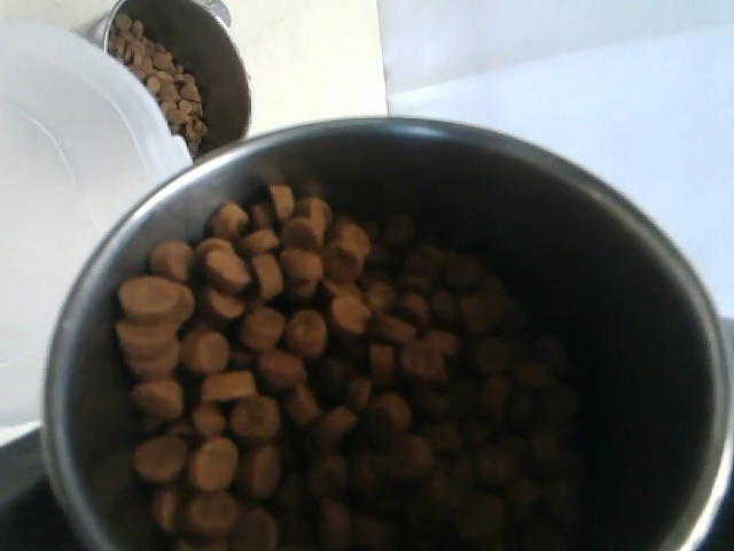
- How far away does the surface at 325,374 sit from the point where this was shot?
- The camera is 9.4 cm from the surface at 325,374.
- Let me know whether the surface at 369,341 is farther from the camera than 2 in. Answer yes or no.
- Yes
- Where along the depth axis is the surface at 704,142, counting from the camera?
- Maybe 43.4 cm.
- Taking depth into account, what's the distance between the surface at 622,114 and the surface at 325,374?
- About 44.8 cm apart.
